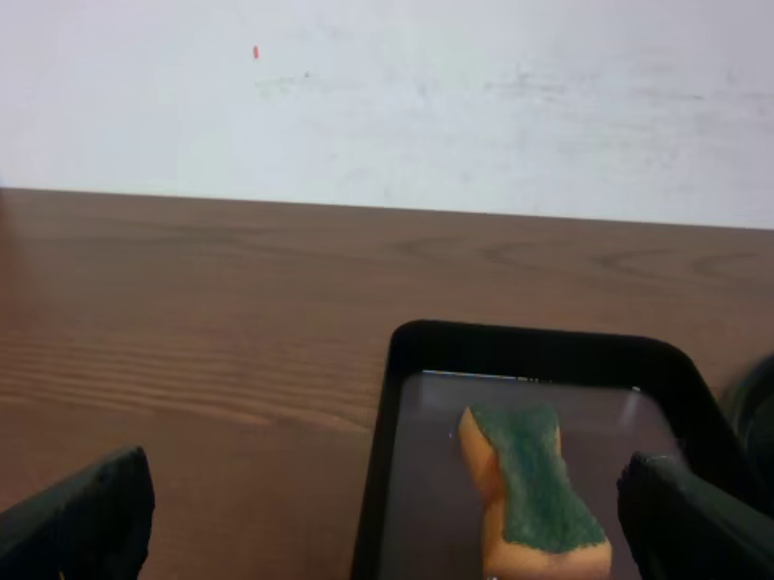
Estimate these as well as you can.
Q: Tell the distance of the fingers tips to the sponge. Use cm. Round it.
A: Distance from the claw tips to the sponge is estimated at 17cm.
